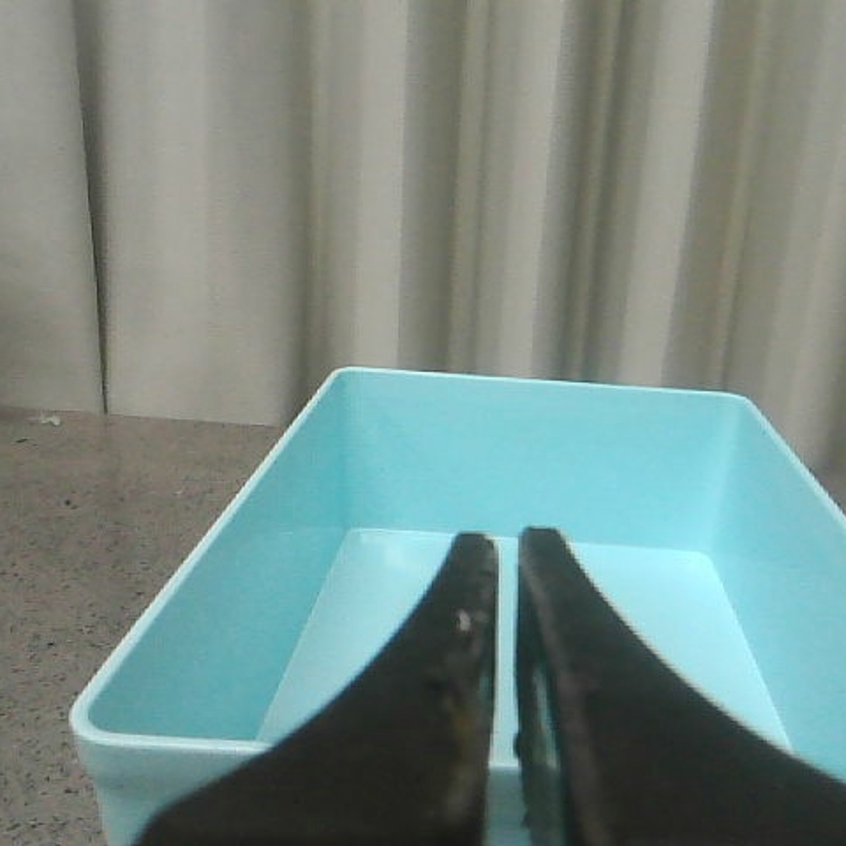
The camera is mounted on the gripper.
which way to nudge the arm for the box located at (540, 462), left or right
right
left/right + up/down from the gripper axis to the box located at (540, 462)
right by 2.6 centimeters and down by 14.7 centimeters
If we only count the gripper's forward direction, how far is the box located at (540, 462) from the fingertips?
around 36.3 centimeters
